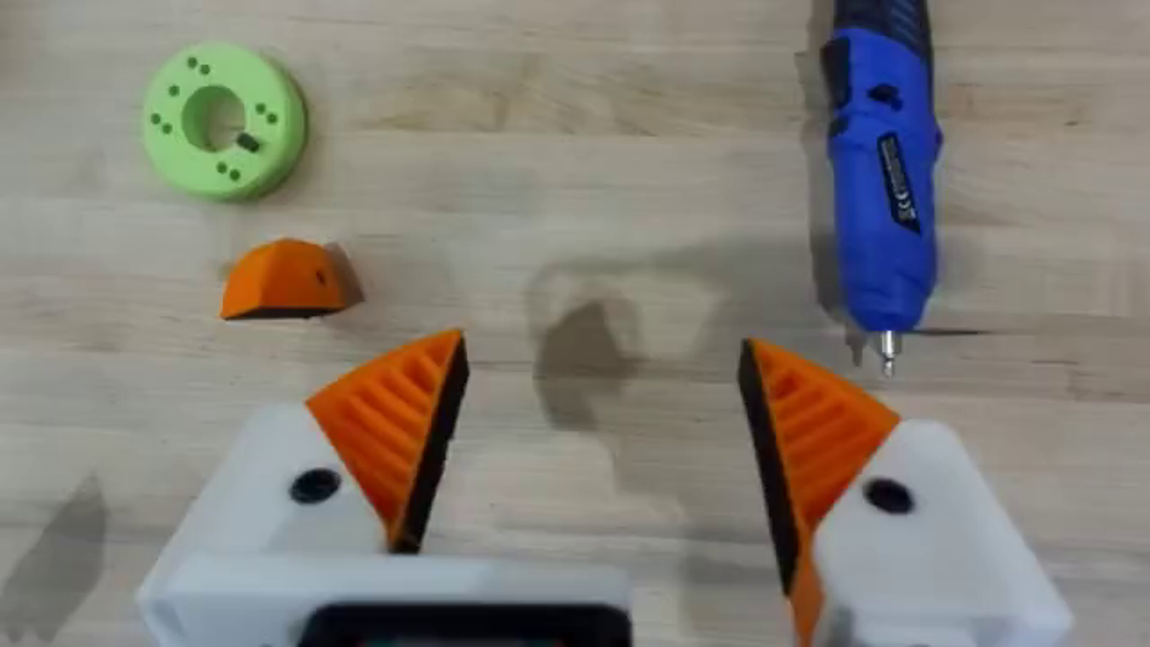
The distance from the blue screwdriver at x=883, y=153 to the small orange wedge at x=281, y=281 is 12 in.
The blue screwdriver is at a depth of 13 in.
